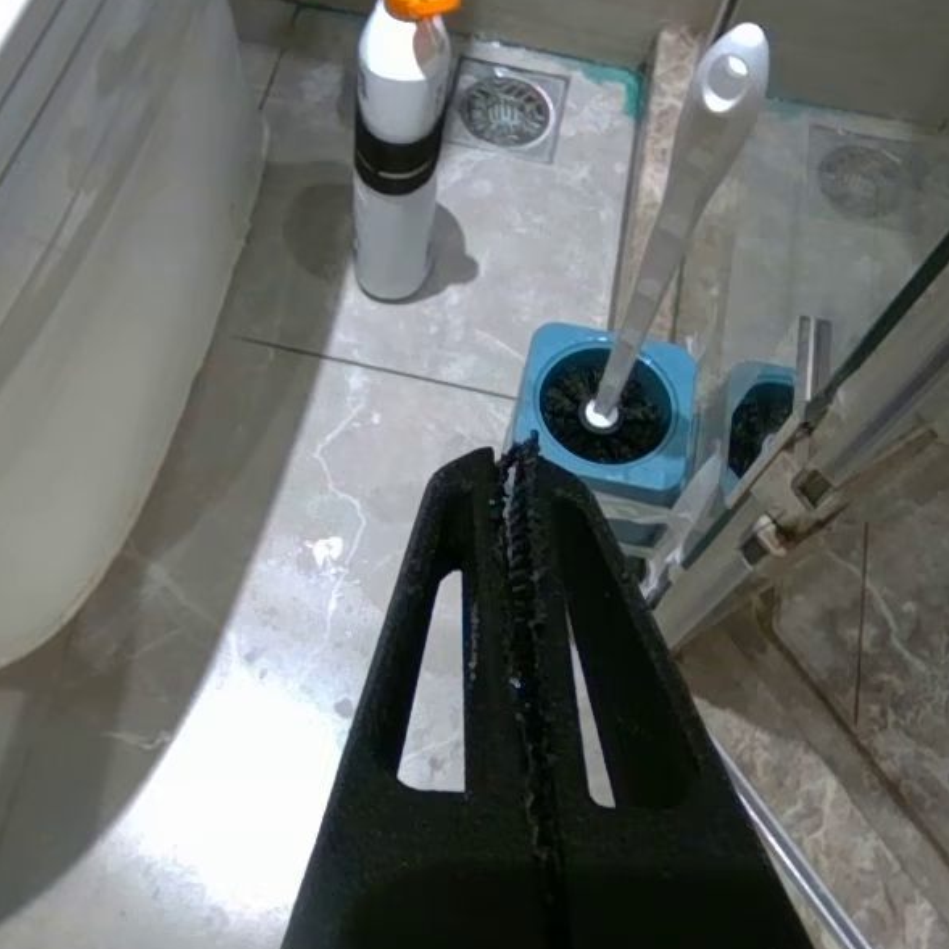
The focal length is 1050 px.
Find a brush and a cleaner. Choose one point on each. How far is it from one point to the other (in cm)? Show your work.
Brush: pixel (679, 198), depth ≈ 40.4 cm
Cleaner: pixel (398, 149), depth ≈ 65.2 cm
Gap across the image ≈ 15.5 cm
Depth gap = 65.2 - 40.4 = 24.8 cm
Distance = √(gap across the image² + depth gap²) = √(15.5² + 24.8²) = 29.2 cm
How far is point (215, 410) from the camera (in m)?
0.750
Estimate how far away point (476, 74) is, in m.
0.883
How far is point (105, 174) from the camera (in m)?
0.451
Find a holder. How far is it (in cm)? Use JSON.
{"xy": [613, 413], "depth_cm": 58.3}
